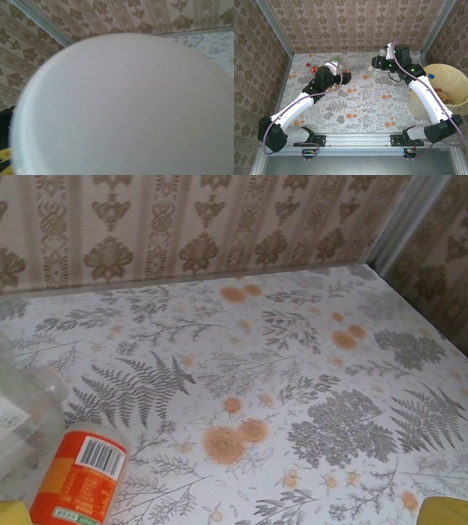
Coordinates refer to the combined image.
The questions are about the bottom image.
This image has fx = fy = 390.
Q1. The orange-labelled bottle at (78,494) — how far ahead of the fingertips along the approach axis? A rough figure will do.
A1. 144 millimeters.

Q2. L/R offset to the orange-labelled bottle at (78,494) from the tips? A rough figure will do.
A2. Left 102 millimeters.

